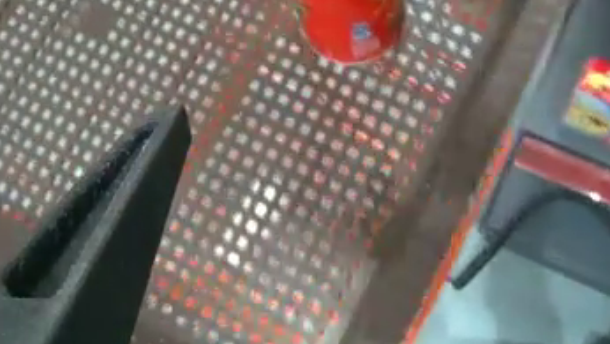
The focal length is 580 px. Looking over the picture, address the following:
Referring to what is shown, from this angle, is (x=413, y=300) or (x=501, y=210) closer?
(x=413, y=300)

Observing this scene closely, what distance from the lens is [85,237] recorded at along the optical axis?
0.094m

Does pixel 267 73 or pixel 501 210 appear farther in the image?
pixel 501 210

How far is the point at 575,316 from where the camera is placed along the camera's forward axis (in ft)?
3.072

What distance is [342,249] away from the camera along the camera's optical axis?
33.3 cm

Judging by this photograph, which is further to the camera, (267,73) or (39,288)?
(267,73)

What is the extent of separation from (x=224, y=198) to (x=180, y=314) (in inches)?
2.78

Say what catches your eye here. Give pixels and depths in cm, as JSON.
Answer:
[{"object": "basket floor", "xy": [16, 32], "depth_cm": 41.1}]

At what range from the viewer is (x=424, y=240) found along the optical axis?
0.812 ft

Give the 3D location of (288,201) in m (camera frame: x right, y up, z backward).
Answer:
(-0.009, -0.017, -0.346)

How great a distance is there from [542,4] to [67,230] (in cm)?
24.2

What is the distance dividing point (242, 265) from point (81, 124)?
0.139 metres

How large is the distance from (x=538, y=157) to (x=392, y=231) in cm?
31.8

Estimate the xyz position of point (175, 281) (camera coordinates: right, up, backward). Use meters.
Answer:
(-0.074, -0.063, -0.348)

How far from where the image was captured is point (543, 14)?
0.263 metres

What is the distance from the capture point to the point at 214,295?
1.120 ft

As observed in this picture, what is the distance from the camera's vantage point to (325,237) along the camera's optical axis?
33.7 centimetres

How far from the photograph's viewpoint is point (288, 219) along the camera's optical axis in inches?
13.52
